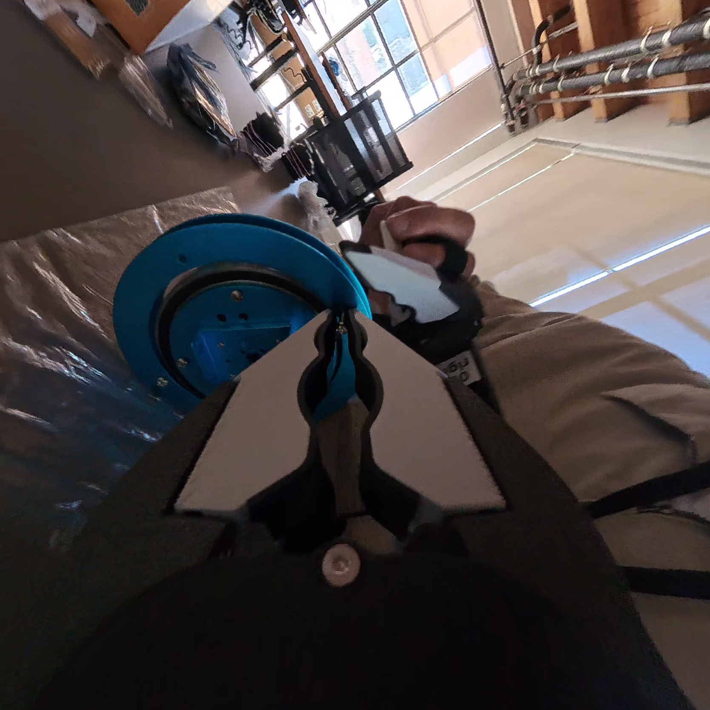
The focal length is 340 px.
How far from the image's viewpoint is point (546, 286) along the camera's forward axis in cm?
260.2

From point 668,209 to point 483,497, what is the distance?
3.383 meters

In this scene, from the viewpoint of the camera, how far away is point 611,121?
145.06 inches

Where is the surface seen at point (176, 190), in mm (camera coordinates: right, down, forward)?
(-142, -130, 264)

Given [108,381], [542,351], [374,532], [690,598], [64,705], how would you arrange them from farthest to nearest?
[542,351] > [374,532] > [690,598] > [108,381] > [64,705]

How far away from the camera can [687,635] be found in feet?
0.640

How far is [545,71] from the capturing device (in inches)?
152.69

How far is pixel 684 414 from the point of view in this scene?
267 mm

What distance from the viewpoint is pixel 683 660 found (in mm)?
190

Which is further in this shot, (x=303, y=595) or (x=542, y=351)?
(x=542, y=351)

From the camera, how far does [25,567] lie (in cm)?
11.3

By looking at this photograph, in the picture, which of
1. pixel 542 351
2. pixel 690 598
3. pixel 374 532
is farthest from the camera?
pixel 542 351

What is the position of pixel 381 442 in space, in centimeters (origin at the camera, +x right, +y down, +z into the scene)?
(0.6, 2.0, 7.7)

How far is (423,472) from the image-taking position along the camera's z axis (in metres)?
0.071

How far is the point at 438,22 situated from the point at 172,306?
657.8 centimetres

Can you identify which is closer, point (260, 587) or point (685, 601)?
point (260, 587)

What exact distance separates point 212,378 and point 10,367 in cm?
7.4

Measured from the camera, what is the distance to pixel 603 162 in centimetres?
332.6

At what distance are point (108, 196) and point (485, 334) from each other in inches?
14.20

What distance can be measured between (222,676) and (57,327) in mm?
166

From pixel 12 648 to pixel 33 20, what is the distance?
0.328m

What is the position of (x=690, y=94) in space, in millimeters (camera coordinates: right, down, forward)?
(2714, -2102, 2769)

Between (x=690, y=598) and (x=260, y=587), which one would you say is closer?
(x=260, y=587)
